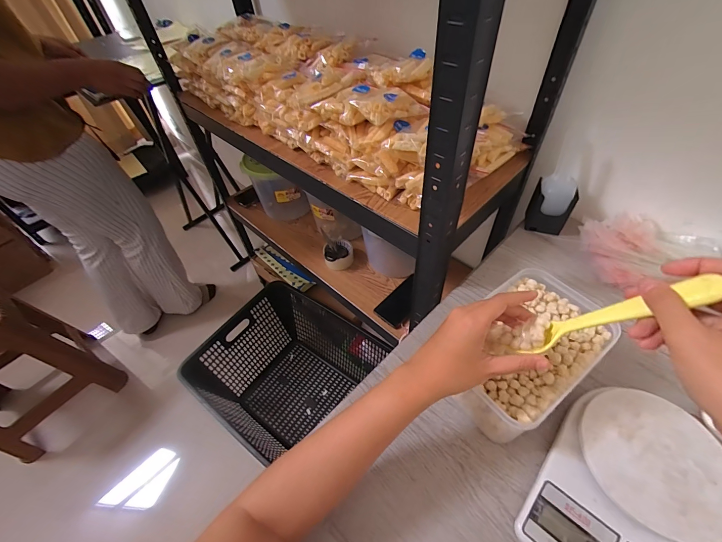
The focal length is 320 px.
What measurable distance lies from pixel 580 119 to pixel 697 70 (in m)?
0.133

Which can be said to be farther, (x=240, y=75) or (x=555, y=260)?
(x=240, y=75)

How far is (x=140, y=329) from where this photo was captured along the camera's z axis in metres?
1.431

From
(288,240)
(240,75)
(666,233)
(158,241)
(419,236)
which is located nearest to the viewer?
(419,236)

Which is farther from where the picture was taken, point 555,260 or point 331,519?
point 555,260

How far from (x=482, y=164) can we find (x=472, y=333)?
0.378m

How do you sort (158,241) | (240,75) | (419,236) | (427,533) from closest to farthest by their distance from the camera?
1. (427,533)
2. (419,236)
3. (240,75)
4. (158,241)

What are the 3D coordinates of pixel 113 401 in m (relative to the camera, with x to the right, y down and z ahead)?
(-1.009, 0.532, 1.288)

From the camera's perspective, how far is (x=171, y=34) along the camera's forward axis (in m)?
1.639

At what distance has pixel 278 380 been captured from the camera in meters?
1.297

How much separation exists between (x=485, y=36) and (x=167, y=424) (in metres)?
1.791

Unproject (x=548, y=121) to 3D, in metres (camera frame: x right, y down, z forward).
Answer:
(0.319, -0.254, 0.537)

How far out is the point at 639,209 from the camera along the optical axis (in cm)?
54.1

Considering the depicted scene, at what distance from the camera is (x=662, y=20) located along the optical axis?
16.16 inches

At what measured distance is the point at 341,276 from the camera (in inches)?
37.31

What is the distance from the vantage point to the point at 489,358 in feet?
0.961

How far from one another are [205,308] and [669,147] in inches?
68.76

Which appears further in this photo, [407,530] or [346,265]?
[346,265]

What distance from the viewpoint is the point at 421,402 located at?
28.9cm

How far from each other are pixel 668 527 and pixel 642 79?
552 millimetres

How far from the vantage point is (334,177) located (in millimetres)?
602

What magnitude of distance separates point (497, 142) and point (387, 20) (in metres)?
0.886

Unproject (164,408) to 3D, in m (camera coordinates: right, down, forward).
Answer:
(-0.875, 0.612, 1.407)
